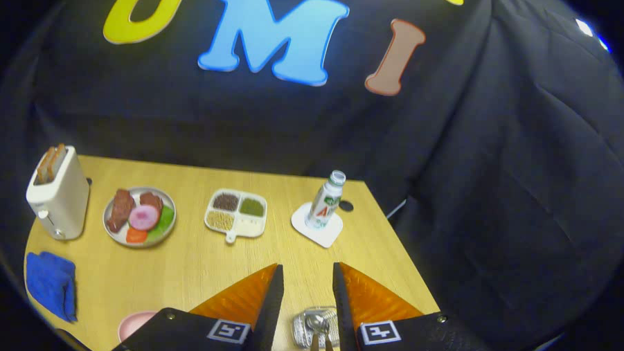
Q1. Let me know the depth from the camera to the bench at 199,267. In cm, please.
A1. 40.4 cm

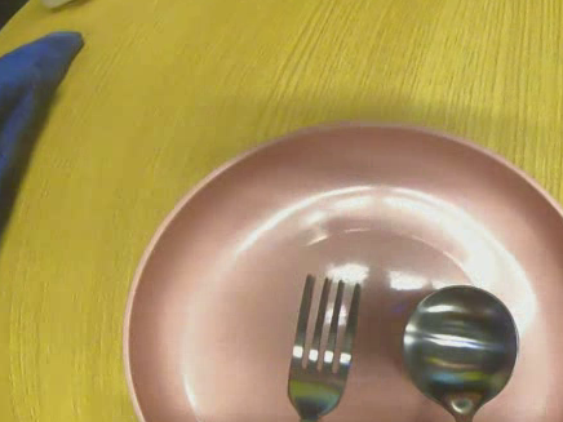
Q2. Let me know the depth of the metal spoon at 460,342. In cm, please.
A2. 12.4 cm

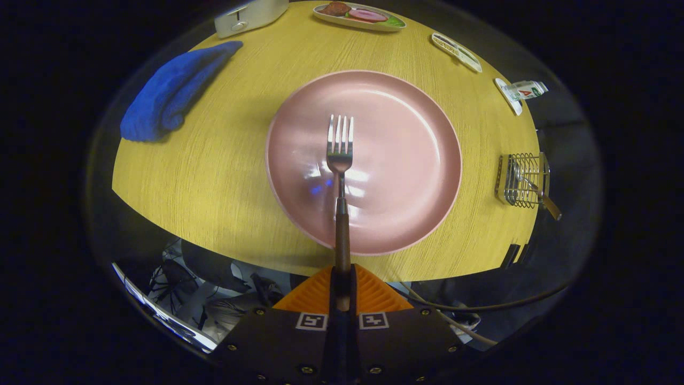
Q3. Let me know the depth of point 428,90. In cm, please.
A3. 19.3 cm

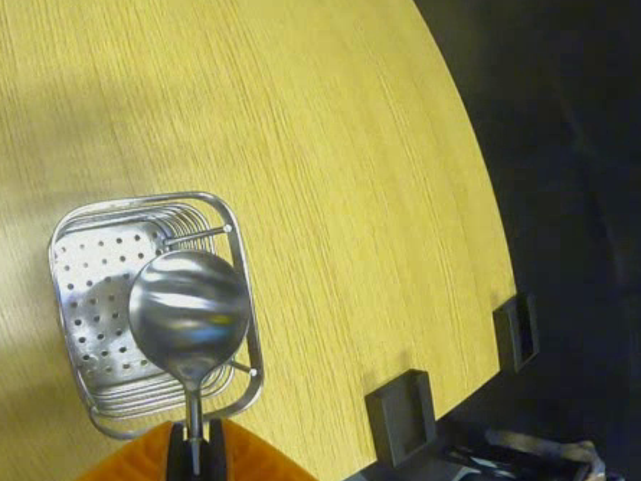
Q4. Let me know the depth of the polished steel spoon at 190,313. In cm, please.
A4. 13.9 cm

